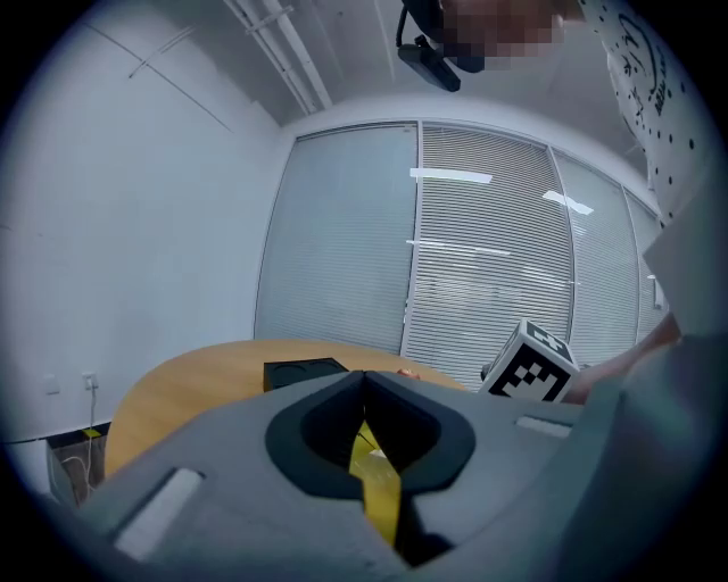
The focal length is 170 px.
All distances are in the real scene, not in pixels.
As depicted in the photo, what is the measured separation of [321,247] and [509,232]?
1184mm

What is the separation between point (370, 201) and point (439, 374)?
1043 mm

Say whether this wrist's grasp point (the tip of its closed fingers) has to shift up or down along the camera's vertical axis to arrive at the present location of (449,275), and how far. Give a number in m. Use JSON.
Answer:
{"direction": "up", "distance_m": 0.136}

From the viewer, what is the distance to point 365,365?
0.683m

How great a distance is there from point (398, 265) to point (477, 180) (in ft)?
2.574

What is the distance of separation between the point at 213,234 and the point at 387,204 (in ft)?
3.983

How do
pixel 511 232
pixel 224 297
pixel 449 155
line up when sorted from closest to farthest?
pixel 511 232 < pixel 449 155 < pixel 224 297

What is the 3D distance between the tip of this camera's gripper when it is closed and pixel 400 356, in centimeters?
89.4

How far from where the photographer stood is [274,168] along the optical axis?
1232 millimetres

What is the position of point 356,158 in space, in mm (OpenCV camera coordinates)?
(-55, -972, 1085)

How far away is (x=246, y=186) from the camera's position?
1088 mm

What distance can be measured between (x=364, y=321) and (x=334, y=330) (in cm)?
19.7

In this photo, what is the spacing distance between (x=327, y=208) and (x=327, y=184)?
0.207m

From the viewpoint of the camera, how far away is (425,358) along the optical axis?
0.898m

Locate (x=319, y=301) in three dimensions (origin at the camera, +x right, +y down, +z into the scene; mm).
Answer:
(-286, 73, 1072)

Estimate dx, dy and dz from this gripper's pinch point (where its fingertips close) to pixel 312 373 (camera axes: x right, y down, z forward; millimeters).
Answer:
(-137, 154, 285)

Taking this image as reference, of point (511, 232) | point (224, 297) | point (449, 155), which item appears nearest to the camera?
point (511, 232)

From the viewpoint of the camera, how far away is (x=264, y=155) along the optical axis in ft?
3.719

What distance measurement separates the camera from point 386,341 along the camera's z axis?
960 millimetres

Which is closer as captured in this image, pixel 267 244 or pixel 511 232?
pixel 511 232

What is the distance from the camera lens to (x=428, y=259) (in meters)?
0.931

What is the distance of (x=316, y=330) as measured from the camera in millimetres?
1063

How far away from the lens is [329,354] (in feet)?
2.477

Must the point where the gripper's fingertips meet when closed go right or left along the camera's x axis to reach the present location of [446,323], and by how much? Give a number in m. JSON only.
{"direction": "right", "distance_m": 0.446}

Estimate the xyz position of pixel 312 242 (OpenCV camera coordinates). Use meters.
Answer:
(-0.350, -0.323, 1.112)

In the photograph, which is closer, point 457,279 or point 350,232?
point 457,279

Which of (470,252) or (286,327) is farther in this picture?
(286,327)
